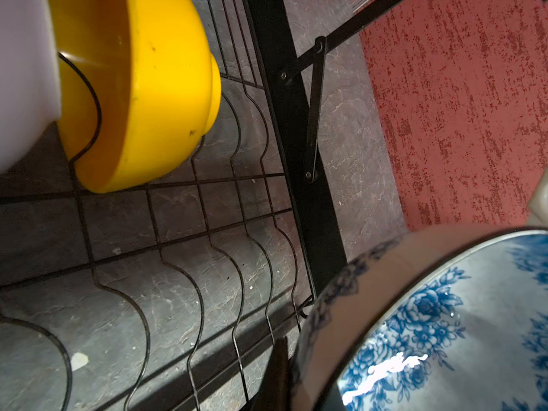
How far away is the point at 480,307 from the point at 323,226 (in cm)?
15.1

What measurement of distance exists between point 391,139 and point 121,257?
650mm

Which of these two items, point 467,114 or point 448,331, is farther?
point 467,114

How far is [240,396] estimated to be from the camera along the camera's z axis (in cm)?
21.1

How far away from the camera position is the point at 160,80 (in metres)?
0.10

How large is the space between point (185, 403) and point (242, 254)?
0.357ft

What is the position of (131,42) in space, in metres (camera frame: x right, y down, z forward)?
(-0.048, -0.052, 0.091)

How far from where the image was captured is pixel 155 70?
0.318 ft

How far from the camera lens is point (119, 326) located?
0.17m

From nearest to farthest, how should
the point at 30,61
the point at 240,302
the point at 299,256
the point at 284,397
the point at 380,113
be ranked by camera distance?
the point at 284,397 → the point at 30,61 → the point at 240,302 → the point at 299,256 → the point at 380,113

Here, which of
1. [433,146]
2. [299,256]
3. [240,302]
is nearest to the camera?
[240,302]

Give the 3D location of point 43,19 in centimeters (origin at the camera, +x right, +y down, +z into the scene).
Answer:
(-7.4, -5.7, 9.0)

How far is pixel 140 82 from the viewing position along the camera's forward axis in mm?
94

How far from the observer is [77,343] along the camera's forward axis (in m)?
0.15

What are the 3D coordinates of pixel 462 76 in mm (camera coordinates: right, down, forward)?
(413, -265, 513)

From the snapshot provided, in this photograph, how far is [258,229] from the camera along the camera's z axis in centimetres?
25.8

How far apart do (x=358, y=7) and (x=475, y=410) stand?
0.79m

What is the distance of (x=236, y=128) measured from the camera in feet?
0.87

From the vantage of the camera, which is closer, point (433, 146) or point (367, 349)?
point (367, 349)

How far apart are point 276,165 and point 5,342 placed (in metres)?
0.23

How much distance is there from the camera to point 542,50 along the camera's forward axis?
423 millimetres

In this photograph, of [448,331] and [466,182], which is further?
[466,182]

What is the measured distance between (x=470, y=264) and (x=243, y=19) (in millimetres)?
331
